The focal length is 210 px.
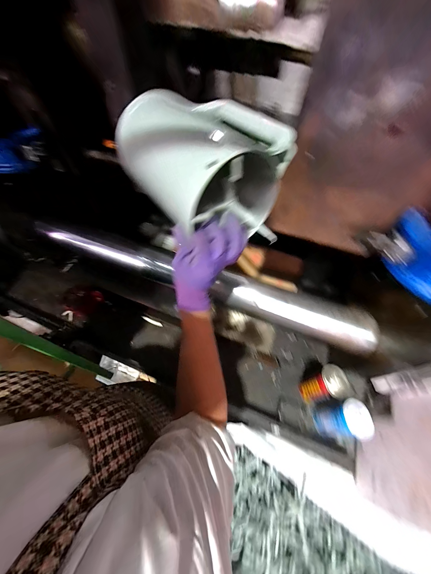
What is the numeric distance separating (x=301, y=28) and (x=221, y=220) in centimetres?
64.4

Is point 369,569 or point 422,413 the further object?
point 369,569

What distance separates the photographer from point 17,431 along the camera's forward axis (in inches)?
7.27

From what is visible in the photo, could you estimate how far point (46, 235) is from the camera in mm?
729

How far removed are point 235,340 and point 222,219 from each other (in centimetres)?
52.8

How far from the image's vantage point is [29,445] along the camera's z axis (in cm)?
18.5

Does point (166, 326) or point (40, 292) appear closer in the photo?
point (166, 326)

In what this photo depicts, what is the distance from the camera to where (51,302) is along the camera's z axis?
2.814 feet

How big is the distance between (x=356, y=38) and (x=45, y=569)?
587 mm

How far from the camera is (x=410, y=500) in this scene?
0.404 meters

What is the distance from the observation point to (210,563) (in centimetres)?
14.8

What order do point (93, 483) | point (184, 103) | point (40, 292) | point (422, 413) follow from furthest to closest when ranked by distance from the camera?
point (40, 292) > point (422, 413) > point (184, 103) > point (93, 483)

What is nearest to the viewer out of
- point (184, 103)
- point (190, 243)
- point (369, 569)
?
point (190, 243)

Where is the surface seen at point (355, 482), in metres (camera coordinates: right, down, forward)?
(0.381, 0.535, 0.561)

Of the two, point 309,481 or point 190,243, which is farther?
point 309,481

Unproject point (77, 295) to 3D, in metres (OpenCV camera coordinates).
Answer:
(-0.536, 0.032, 0.800)

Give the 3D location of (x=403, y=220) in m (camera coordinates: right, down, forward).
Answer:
(0.362, -0.128, 0.396)

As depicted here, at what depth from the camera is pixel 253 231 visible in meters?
0.367

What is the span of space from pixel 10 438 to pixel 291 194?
0.583m

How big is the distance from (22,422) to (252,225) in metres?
0.372

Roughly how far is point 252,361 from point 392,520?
49.5 centimetres

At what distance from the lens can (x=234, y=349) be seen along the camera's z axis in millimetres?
738

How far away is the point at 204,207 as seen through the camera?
28.2 cm
